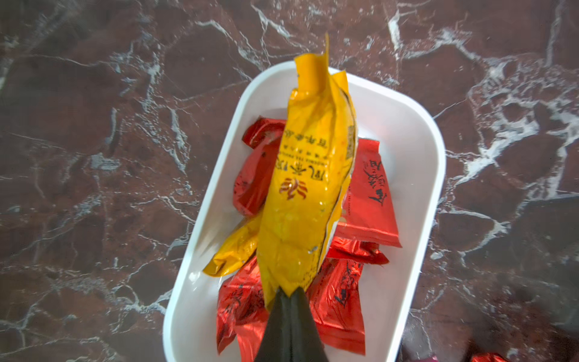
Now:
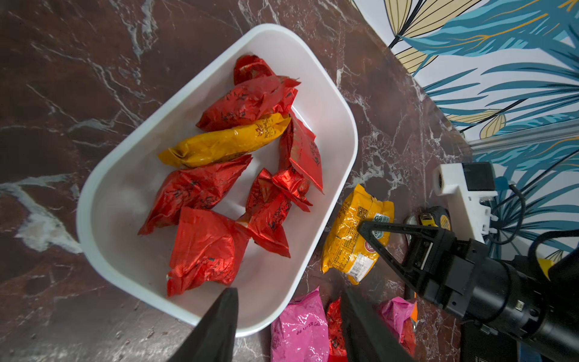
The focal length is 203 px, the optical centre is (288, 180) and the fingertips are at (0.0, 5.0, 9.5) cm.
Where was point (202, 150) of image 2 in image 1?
[232, 256]
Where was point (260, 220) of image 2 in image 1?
[320, 304]
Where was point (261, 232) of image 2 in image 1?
[325, 318]
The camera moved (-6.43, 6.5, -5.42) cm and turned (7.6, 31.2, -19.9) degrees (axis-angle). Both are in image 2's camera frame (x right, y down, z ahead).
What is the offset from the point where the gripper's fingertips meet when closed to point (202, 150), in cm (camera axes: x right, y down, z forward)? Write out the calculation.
Match in image 1: (232, 256)
Lens distortion: small
Corrected for the turn = (232, 256) rotated by (-7.6, -31.2, 19.9) degrees = (14, 270)
Parallax in x = 14 - 202 = -188 px
Pixels from centre = 14 - 288 = -274 px
Depth = (focal length · move right - pixels from centre · move ahead) / parallax = (203 · (-6.43) - (-274) · (-5.42)) / (-188) = (-1305.29 - 1485.08) / (-188) = -2790.37 / (-188) = 14.8 cm
Right of the camera ≈ -6.4 cm
Down from the camera ≈ -2.0 cm
Offset = (right, down, depth) - fingertips = (-6.4, -2.0, 14.8) - (0.0, 5.0, 9.5) = (-6.4, -7.0, 5.3) cm
Between the fingers? no
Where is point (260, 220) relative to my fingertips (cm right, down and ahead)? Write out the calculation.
Match in image 1: (320, 304)
Lens distortion: small
Corrected for the turn = (320, 304) rotated by (-7.6, -31.2, 19.9) degrees = (140, 348)
Parallax in y = 348 - 220 = 128 px
Pixels from centre = 348 - 180 = 168 px
Depth = (focal length · move down - pixels from centre · move ahead) / parallax = (203 · 6.5 - 168 · (-5.42)) / 128 = (1319.5 - (-910.56)) / 128 = 2230.06 / 128 = 17.4 cm
Right of the camera = (x - centre x) · depth / focal length = (260 - 288) · 17.4 / 203 = -2.4 cm
Down from the camera = (y - centre y) · depth / focal length = (220 - 180) · 17.4 / 203 = 3.4 cm
Offset = (right, down, depth) - fingertips = (-2.4, 3.4, 17.4) - (0.0, 5.0, 9.5) = (-2.4, -1.6, 7.9) cm
Between the fingers? no
